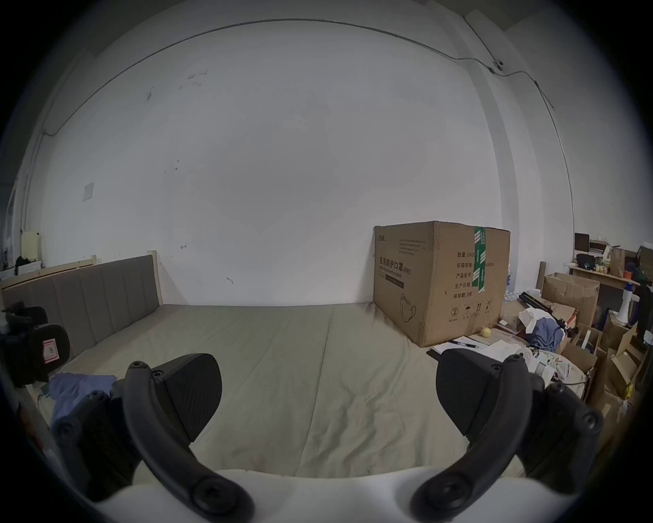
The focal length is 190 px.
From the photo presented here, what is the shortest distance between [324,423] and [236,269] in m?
1.002

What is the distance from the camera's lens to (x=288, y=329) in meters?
0.849

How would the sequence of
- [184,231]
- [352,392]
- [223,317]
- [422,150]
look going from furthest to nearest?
[422,150] > [184,231] > [223,317] > [352,392]

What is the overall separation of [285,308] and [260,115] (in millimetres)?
1269

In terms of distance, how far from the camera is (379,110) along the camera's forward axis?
1.081 meters

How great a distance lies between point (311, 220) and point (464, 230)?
2.701 feet

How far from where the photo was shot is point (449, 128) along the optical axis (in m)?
1.152

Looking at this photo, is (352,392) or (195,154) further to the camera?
(195,154)

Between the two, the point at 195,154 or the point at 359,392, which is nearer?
the point at 359,392

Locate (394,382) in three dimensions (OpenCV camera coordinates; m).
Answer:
(0.204, 0.360, 0.487)

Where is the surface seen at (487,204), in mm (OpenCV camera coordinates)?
(1465, -524, 1303)

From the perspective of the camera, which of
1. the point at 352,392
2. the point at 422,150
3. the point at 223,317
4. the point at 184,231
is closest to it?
the point at 352,392

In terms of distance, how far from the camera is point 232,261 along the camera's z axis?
110.9 centimetres

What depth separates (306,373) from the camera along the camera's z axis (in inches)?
21.45

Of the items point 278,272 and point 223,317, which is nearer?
point 223,317

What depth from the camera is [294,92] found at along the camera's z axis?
0.999 meters

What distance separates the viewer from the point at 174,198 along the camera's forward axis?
990 millimetres

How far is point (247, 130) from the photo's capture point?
1.003 meters

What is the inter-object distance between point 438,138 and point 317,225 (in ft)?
3.954

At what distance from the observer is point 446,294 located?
2.119ft

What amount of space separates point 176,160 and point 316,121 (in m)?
0.995

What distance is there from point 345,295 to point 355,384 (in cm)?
75.6

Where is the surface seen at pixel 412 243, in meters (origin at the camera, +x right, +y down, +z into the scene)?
(0.363, -0.079, 0.760)
